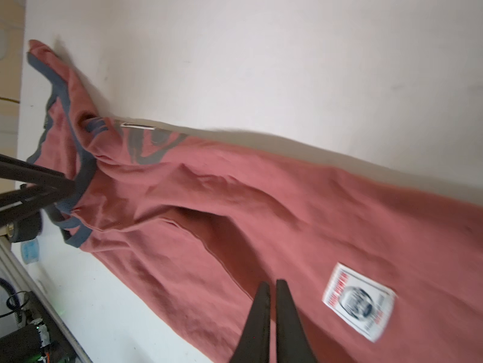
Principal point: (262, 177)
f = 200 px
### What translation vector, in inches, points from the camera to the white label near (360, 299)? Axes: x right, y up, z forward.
(2.5, -3.2, 5.6)

